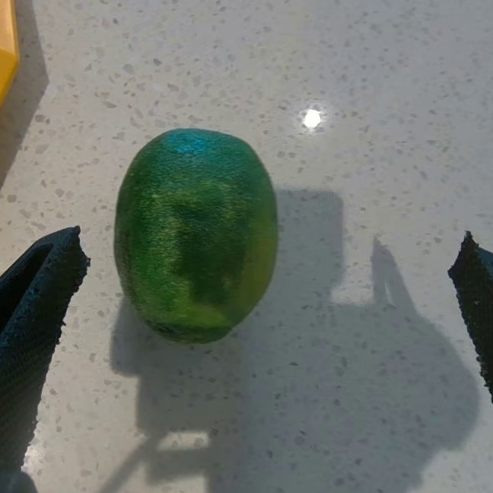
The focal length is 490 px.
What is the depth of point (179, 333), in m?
0.183
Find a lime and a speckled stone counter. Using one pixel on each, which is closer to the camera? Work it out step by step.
Lime: at (195, 235), depth ≈ 16.9 cm
Speckled stone counter: at (418, 115), depth ≈ 26.3 cm
Compare the depths: 16.9 < 26.3
Closer to the camera: lime
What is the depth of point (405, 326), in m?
0.245
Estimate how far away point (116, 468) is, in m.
0.210
